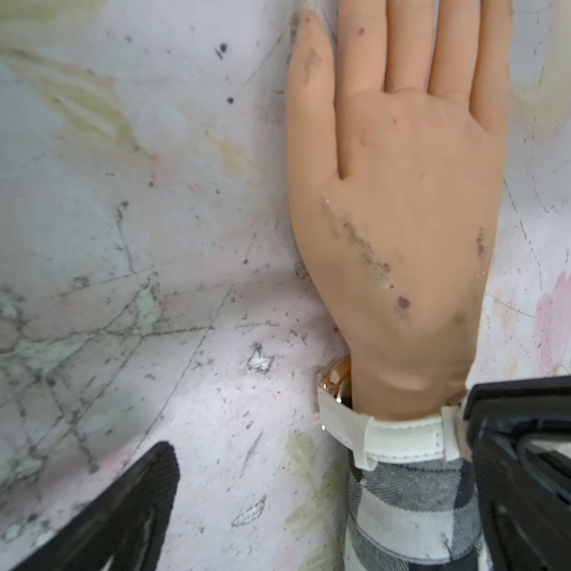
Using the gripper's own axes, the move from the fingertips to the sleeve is 35 mm to the right, 49 mm down and 8 mm forward.
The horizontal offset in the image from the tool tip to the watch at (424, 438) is 36 mm to the right.
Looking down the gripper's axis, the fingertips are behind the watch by 17 mm.
